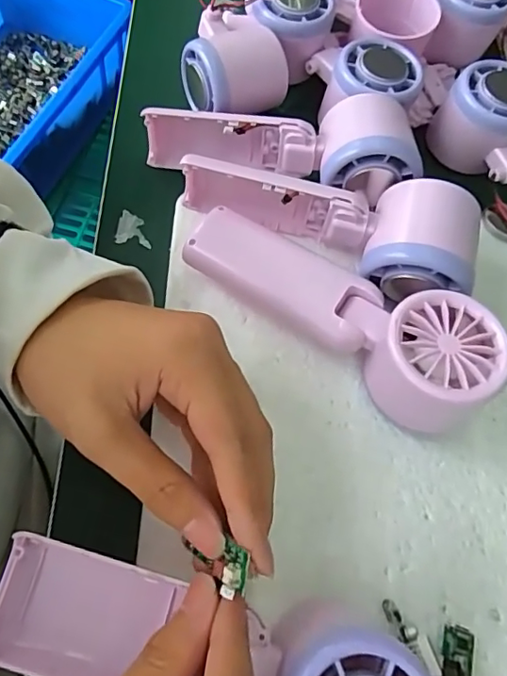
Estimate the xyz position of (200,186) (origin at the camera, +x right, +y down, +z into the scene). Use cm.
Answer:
(-3.3, -9.4, 30.1)

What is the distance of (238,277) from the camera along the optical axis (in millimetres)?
280

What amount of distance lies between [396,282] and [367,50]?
157 mm

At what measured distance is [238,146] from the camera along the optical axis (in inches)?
12.22

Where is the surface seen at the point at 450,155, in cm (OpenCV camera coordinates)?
(13.3, -13.0, 35.9)

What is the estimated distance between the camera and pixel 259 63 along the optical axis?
0.322 m

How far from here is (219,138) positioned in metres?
0.305

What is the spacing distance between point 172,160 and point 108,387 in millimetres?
178

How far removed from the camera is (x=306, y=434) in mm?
284

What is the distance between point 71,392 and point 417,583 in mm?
180

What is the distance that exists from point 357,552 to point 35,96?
2.174 ft

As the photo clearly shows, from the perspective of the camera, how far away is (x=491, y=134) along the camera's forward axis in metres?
0.327

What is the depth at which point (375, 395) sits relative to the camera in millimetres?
283

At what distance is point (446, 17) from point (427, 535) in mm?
330

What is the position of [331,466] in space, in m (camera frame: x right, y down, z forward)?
(0.036, 0.059, 0.281)

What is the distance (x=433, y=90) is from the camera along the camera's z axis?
1.225 ft

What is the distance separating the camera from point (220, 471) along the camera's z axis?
21.1 centimetres

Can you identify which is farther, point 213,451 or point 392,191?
point 392,191

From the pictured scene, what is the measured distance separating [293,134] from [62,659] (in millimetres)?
271
